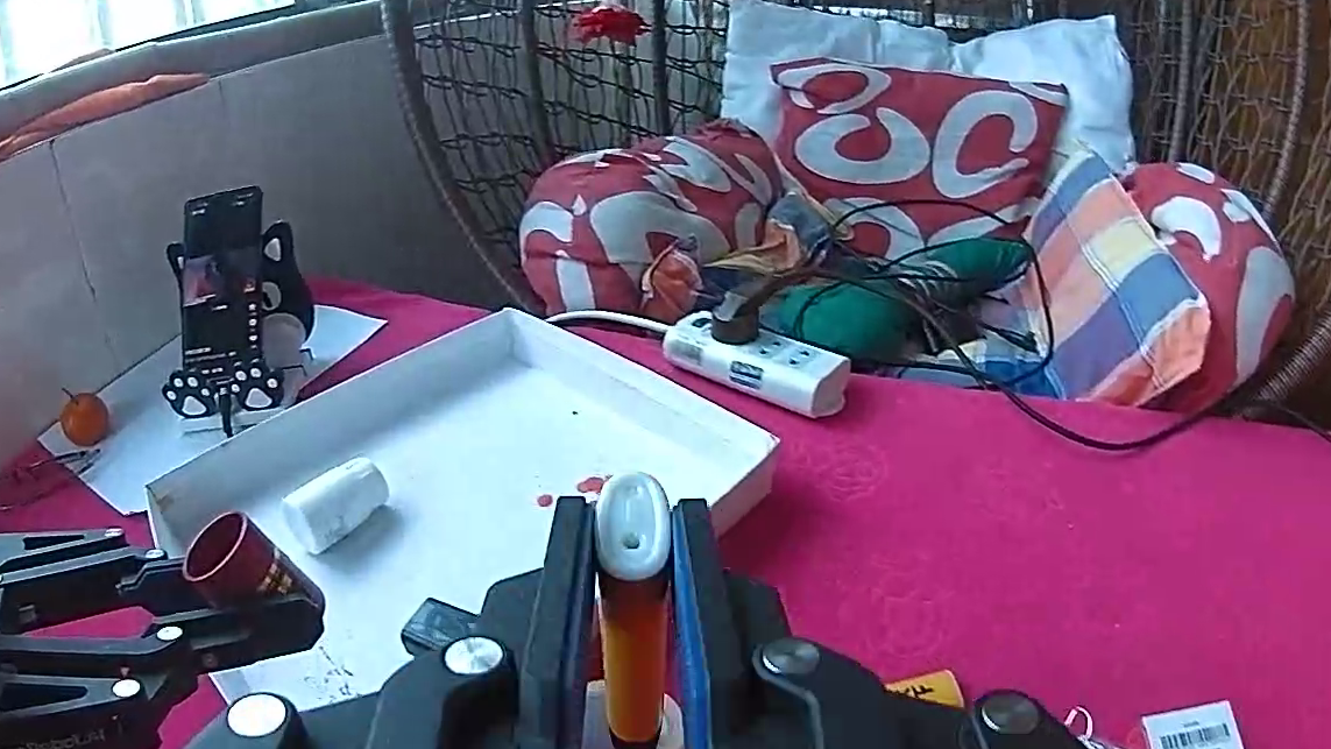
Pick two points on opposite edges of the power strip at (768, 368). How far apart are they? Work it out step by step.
Actual span ≈ 13.5 cm
Edge pixels: (664, 336), (845, 393)
Apparent span = √((845 - 664)² + (393 - 336)²) = 190 px
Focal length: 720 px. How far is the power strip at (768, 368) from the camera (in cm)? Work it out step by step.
Depth = focal length · actual span / apparent span = 720 · 13.5 / 190 = 51.2 cm
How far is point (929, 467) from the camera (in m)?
0.406
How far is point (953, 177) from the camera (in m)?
0.788
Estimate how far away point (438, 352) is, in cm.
50.7
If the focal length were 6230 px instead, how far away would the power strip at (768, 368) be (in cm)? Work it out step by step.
Depth = focal length · actual span / apparent span = 6230 · 13.5 / 190 = 442.7 cm
